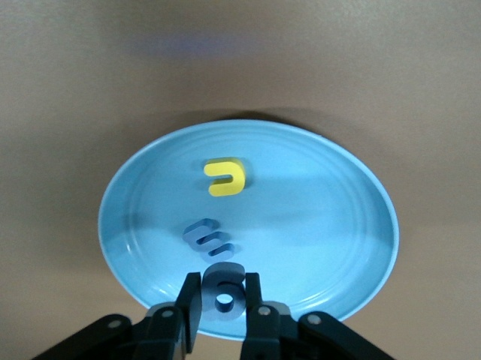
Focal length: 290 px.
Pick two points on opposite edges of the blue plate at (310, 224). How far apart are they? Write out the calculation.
Physical size ≈ 18.1 cm
Opposite edges: (100, 205), (398, 229)
Size in the image = √((398 − 100)² + (229 − 205)²) = 299 px
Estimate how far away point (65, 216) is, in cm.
22.2
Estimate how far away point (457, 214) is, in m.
0.193
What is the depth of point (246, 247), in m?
0.219
